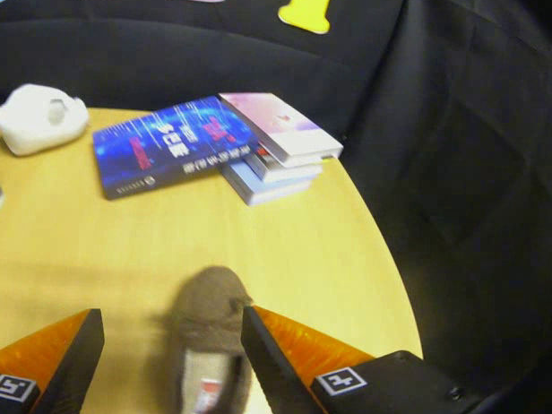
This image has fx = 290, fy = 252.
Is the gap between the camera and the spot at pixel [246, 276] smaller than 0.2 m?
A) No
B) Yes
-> A) No
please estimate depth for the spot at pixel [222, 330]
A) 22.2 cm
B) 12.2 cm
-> A) 22.2 cm
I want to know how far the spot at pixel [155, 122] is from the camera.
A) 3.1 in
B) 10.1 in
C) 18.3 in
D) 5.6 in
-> C) 18.3 in
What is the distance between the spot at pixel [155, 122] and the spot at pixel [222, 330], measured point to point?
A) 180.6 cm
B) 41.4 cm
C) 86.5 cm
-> B) 41.4 cm
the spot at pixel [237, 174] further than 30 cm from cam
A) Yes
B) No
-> A) Yes
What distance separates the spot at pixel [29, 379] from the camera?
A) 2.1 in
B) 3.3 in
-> A) 2.1 in
